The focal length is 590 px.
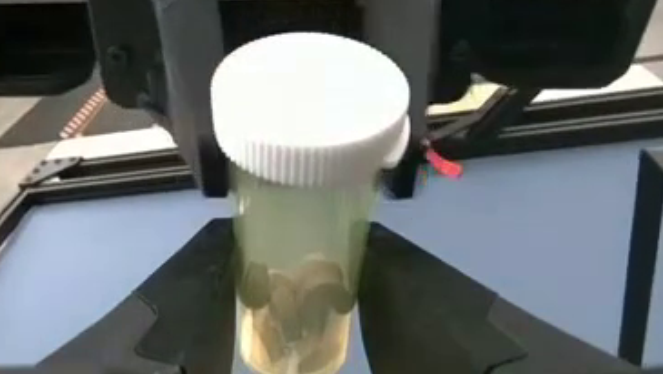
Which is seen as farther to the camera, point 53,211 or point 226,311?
point 53,211

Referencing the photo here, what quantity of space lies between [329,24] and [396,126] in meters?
0.082

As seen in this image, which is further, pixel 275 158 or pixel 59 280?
pixel 59 280

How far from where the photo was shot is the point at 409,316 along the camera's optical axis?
8.0cm

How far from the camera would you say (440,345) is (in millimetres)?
73

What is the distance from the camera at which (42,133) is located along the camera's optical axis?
113.93 inches

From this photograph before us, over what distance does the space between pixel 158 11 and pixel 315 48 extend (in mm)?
43

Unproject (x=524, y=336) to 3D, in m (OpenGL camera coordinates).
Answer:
(0.020, -0.016, -0.068)

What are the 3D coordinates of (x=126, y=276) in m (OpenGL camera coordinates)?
(-0.182, -0.080, -0.508)

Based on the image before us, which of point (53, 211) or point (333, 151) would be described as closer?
point (333, 151)

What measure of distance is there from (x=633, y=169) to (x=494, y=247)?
0.164 metres

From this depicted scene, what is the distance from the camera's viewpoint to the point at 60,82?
0.516ft

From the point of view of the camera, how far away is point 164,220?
0.581 m

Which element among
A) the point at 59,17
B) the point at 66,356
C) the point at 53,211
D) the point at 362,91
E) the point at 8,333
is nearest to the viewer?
the point at 66,356

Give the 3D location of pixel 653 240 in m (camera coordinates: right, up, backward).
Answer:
(0.133, -0.022, -0.271)

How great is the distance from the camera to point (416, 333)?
0.079m

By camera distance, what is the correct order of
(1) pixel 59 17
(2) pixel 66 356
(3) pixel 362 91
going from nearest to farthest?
(2) pixel 66 356 < (3) pixel 362 91 < (1) pixel 59 17

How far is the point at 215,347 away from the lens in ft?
0.233

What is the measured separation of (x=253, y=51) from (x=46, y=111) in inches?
139.14

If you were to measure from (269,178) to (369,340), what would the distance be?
3.6cm

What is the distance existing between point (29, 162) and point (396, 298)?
2925 millimetres

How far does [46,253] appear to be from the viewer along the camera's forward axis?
555 millimetres

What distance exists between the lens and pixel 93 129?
2.839 m
